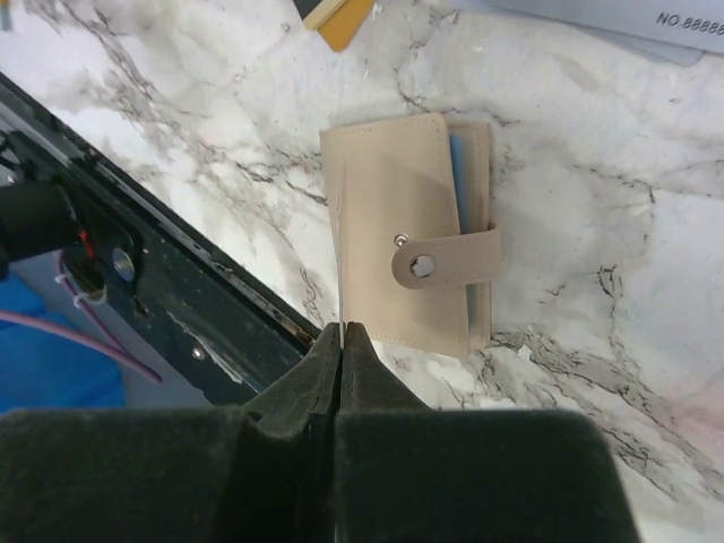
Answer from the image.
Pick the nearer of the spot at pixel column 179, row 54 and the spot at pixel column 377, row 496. The spot at pixel column 377, row 496
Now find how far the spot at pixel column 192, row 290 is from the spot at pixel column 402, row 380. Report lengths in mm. 187 millimetres
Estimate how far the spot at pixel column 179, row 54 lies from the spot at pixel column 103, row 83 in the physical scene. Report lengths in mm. 94 millimetres
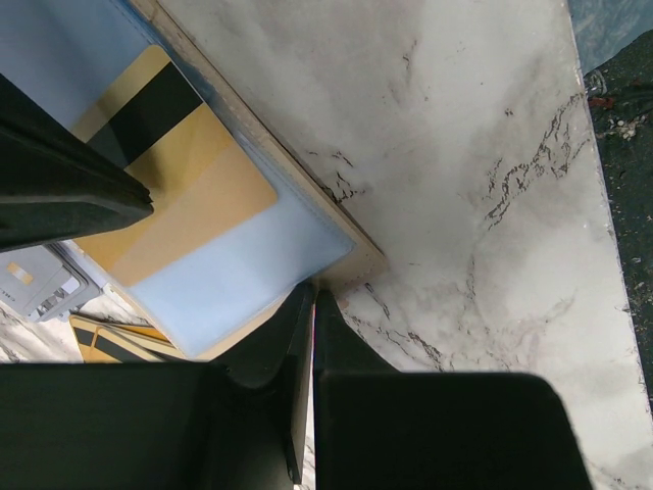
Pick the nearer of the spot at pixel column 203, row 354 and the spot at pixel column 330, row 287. The spot at pixel column 330, row 287
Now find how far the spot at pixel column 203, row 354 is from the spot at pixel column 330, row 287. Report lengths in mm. 68 millimetres
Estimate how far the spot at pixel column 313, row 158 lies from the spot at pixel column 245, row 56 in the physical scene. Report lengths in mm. 34 millimetres
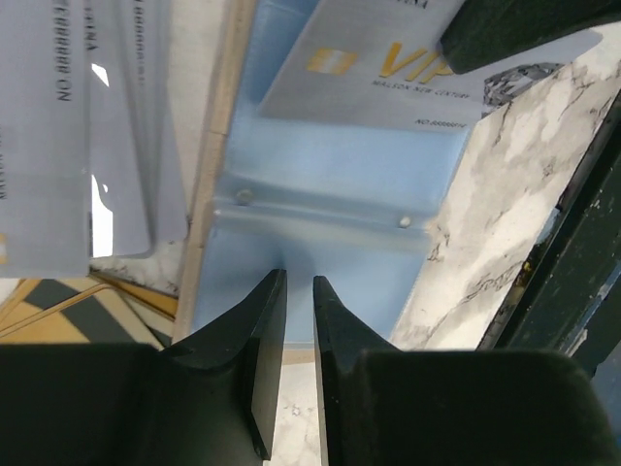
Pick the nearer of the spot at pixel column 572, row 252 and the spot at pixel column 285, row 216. The spot at pixel column 285, row 216
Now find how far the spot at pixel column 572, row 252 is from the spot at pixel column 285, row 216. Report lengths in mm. 194 millimetres
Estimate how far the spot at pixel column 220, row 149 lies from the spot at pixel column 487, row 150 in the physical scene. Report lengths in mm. 117 millimetres
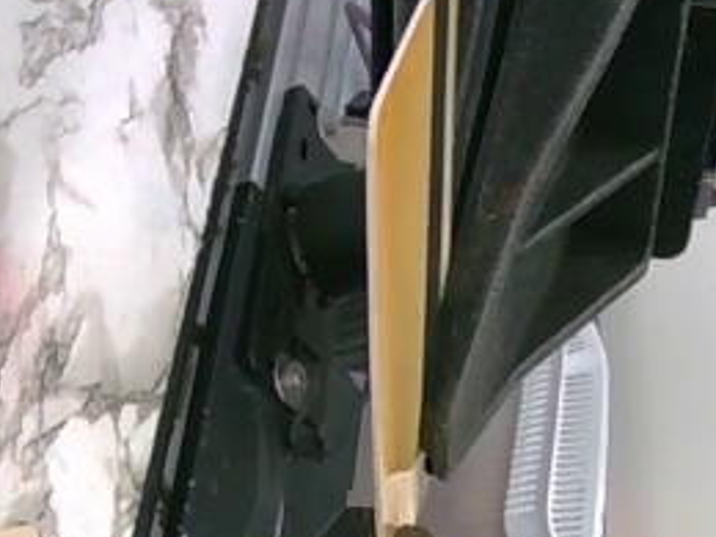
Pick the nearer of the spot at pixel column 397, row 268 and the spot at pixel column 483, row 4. The spot at pixel column 397, row 268
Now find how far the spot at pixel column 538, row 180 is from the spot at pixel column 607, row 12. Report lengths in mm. 28 millimetres
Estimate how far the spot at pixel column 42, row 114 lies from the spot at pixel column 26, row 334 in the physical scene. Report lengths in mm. 95 millimetres
